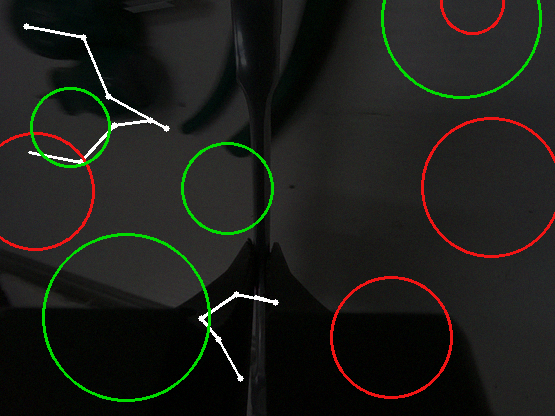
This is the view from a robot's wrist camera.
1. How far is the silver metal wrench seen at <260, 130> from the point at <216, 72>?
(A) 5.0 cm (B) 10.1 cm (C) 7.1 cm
C
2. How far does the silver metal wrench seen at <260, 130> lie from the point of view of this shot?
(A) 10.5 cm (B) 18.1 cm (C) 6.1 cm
A
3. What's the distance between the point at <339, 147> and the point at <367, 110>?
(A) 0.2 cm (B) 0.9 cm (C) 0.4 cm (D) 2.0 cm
D
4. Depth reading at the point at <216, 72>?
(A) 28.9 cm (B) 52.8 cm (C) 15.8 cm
C
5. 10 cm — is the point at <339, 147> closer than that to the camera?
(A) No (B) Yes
A
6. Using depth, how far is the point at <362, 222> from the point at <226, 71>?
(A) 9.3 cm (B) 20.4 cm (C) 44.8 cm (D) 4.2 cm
A
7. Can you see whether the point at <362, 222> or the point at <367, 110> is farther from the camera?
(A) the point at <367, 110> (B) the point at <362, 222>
B
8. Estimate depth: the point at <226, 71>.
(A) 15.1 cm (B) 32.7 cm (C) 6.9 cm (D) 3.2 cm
A
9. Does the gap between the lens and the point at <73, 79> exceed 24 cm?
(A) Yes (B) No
B
